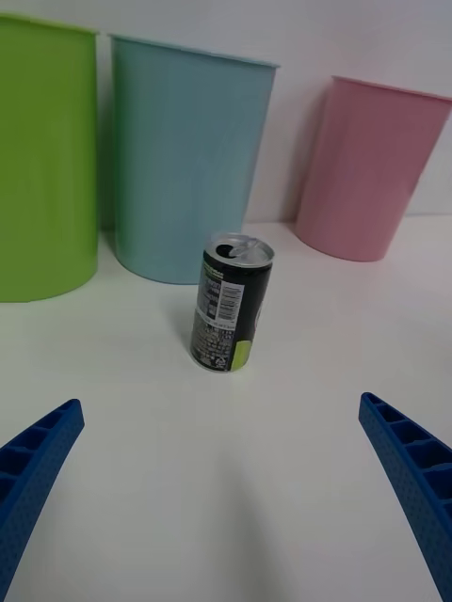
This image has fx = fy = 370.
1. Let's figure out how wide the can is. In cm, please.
5.0cm.
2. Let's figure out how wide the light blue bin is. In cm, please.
14.5cm.
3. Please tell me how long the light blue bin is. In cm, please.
22.0cm.
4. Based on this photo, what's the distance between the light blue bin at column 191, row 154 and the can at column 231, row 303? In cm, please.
15.4cm.
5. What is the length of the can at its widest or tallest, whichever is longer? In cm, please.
11.2cm.
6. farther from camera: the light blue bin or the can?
The light blue bin.
